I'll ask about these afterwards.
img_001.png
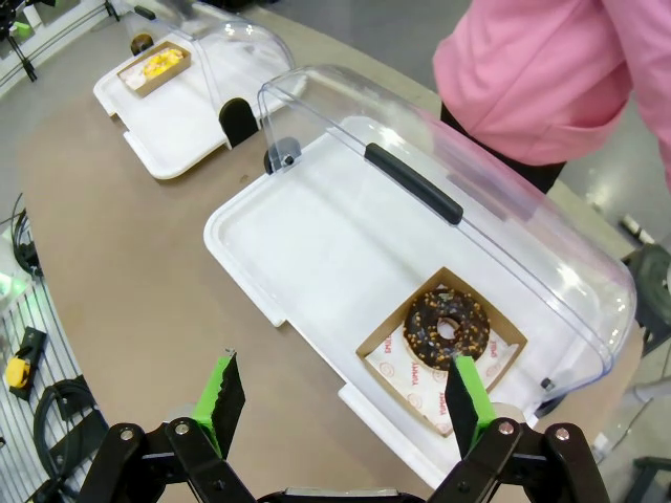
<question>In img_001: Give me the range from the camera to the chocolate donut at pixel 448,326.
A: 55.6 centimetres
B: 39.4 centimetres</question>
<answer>B: 39.4 centimetres</answer>
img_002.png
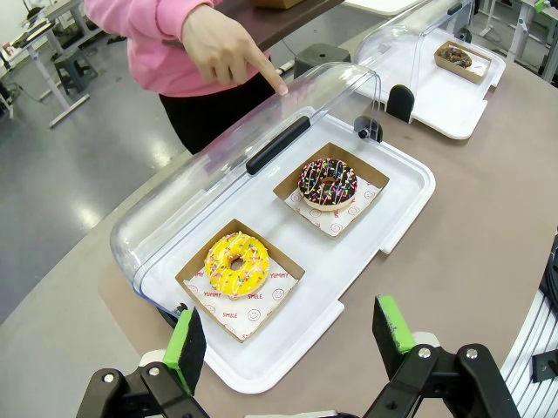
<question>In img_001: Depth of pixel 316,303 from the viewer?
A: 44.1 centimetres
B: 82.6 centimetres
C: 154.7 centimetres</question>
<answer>A: 44.1 centimetres</answer>
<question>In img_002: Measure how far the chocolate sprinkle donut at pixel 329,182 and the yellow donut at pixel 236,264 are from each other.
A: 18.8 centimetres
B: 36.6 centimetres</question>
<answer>A: 18.8 centimetres</answer>
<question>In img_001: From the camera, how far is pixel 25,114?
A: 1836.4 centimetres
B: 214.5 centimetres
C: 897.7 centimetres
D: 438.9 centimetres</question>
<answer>B: 214.5 centimetres</answer>
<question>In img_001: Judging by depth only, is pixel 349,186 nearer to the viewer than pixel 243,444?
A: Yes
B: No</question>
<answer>B: No</answer>
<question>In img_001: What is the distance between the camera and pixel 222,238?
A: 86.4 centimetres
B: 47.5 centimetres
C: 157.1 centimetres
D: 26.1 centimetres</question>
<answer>B: 47.5 centimetres</answer>
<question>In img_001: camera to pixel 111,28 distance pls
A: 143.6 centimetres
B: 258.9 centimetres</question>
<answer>B: 258.9 centimetres</answer>
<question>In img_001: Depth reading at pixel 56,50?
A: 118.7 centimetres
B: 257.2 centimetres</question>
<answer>B: 257.2 centimetres</answer>
